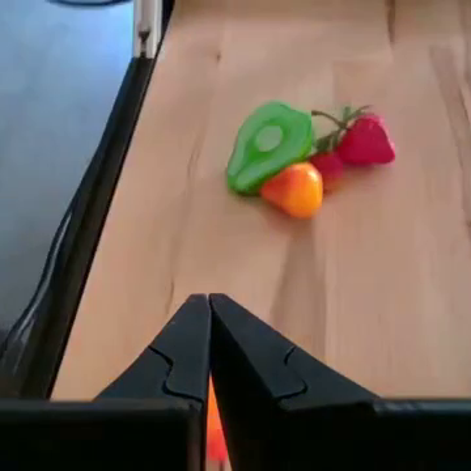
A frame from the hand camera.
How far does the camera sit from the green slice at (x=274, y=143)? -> About 0.256m
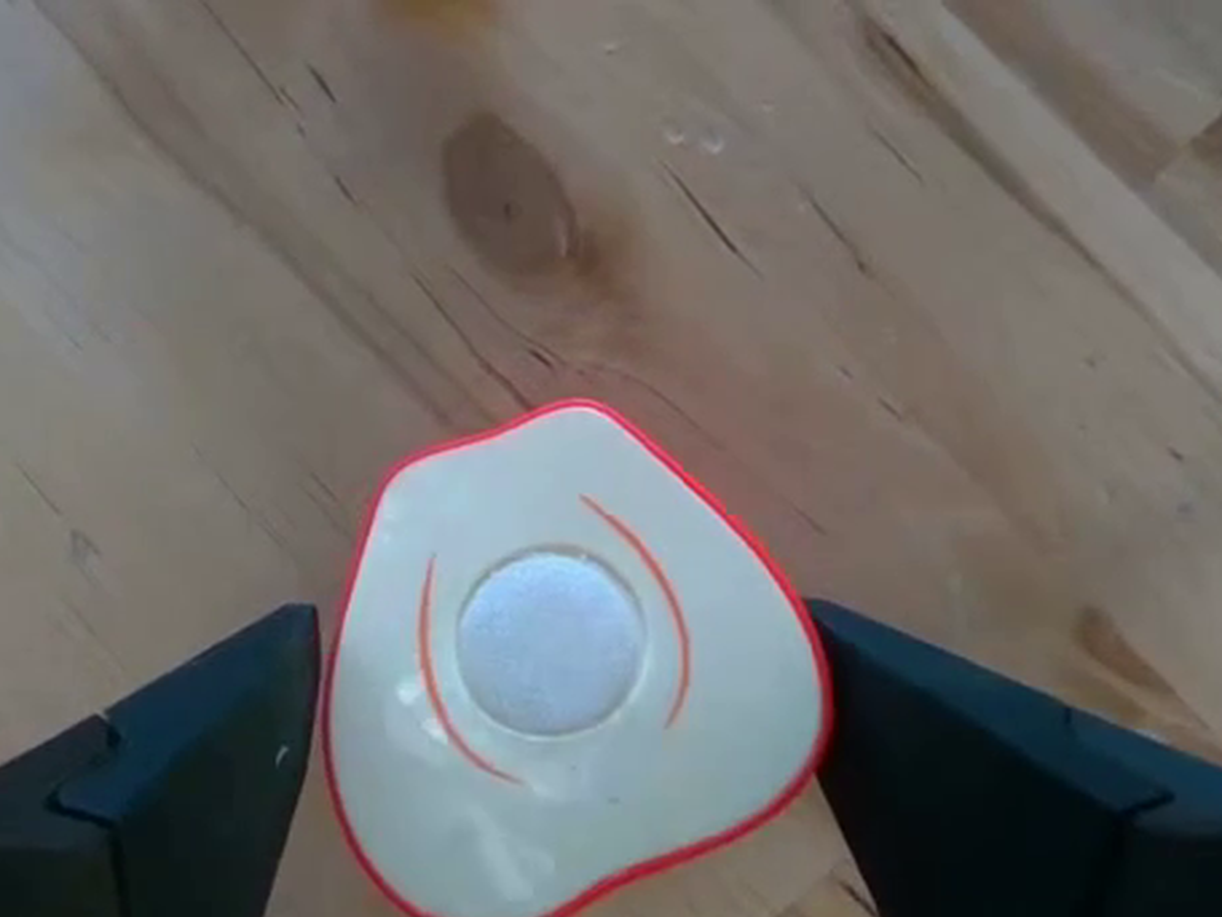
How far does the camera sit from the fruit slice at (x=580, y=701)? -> About 0.093m
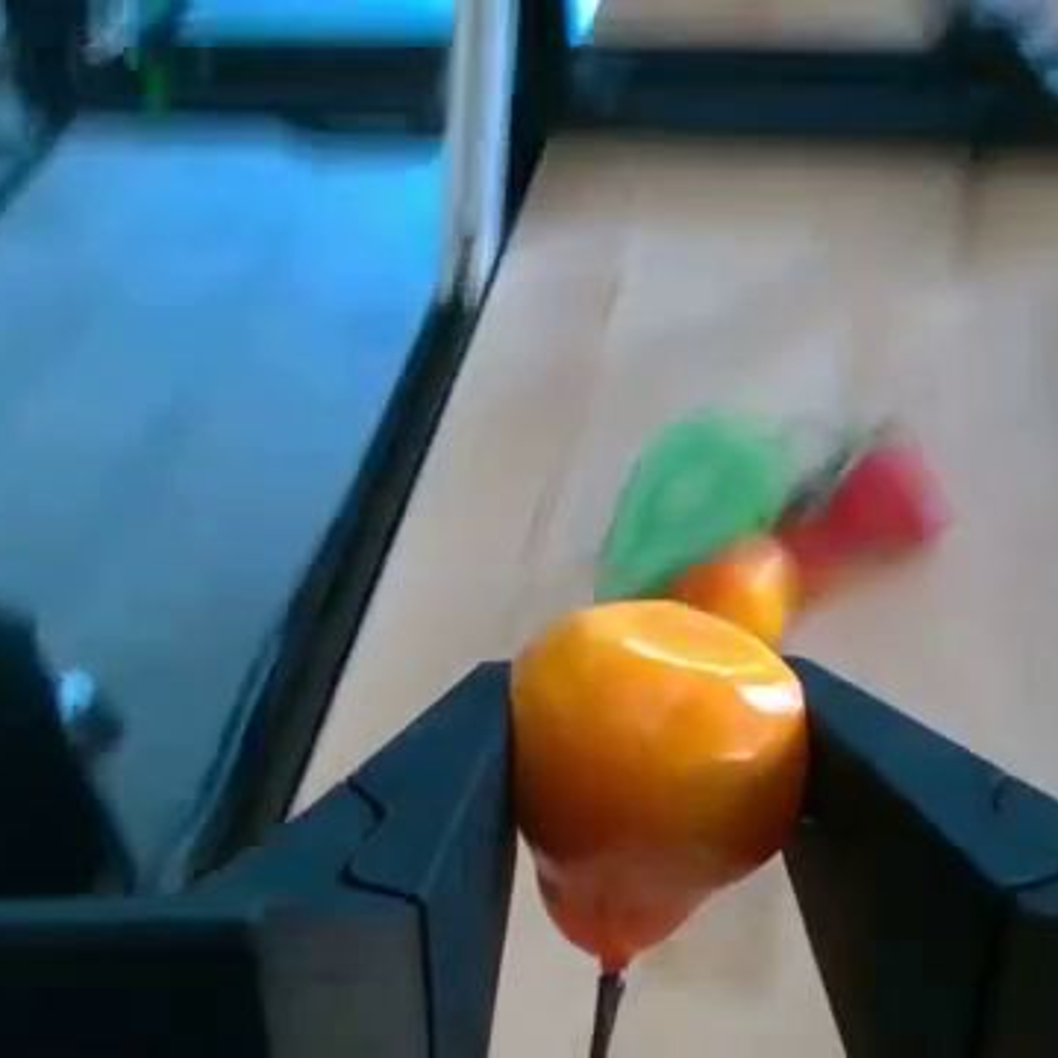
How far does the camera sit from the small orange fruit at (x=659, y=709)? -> About 0.087m
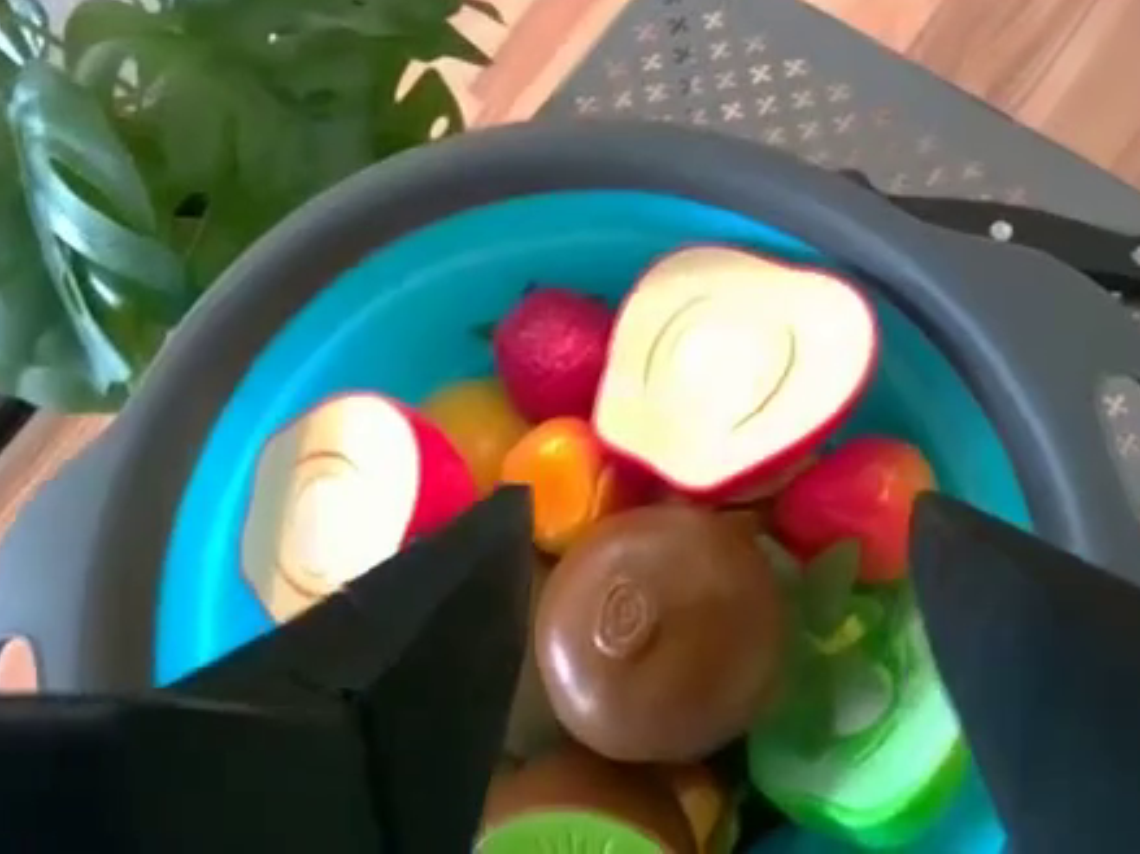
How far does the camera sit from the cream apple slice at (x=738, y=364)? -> About 0.175m
